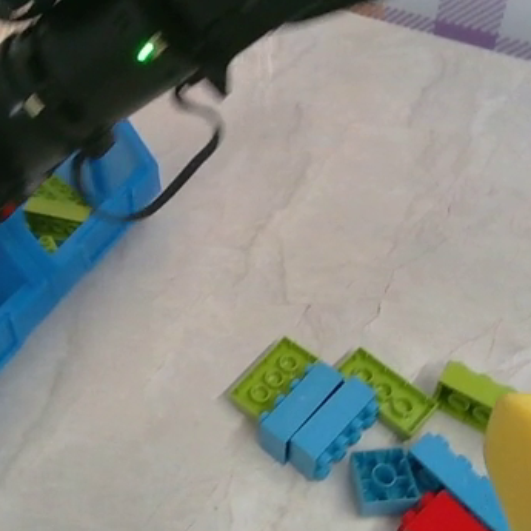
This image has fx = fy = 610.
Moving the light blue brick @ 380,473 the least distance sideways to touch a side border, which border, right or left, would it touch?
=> right
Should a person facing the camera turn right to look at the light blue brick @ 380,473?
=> no
